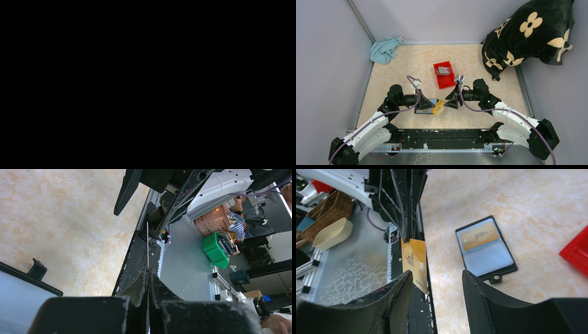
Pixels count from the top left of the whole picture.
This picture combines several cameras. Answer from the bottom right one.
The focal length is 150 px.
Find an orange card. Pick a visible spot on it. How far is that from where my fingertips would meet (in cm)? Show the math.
Where the fingertips would meet: pixel (438, 272), depth ≈ 14.9 cm
Orange card: pixel (414, 262), depth ≈ 16.5 cm
Ahead = object depth − fingertip depth = 16.5 − 14.9 = 1.6 cm
Right of the fingertips ≈ -2.6 cm
Down from the fingertips ≈ -1.0 cm
Total distance = √(ahead² + right² + down²) = √(1.6² + (-2.6)² + (-1.0)²) = 3.2 cm
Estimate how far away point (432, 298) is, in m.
0.350
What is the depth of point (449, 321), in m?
0.308
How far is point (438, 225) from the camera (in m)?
0.452
